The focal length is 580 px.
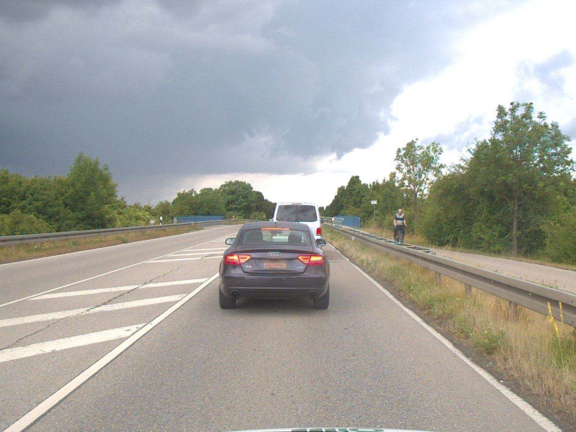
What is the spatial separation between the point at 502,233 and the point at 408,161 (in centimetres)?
1231

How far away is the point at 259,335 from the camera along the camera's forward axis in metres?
7.84

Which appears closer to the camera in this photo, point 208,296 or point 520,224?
point 208,296

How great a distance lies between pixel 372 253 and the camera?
1970 centimetres

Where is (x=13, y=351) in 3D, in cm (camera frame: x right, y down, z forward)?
(-306, 145, 660)

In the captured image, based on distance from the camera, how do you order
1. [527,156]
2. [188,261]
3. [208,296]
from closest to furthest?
[208,296] → [188,261] → [527,156]

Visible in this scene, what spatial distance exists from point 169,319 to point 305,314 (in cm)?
207

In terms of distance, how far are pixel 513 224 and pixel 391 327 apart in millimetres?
18160

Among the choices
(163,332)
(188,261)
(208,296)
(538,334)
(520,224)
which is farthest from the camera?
(520,224)

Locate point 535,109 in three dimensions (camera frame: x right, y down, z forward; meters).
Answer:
(10.07, -4.14, 23.36)

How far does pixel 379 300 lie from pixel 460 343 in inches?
153

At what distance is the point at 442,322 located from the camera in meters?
8.16

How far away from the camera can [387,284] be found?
13.0 m

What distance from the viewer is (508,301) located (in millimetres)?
7711

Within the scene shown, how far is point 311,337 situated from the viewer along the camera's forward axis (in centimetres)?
747

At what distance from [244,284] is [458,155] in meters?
21.4

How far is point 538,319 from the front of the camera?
710cm

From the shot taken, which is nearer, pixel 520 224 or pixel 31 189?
pixel 520 224

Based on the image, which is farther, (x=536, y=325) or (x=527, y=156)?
(x=527, y=156)

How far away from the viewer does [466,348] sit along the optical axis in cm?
667

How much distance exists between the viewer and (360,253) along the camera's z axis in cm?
2064

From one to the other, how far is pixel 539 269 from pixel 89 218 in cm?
2953

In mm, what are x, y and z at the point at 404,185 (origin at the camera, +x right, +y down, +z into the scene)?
(7591, -1929, 37821)
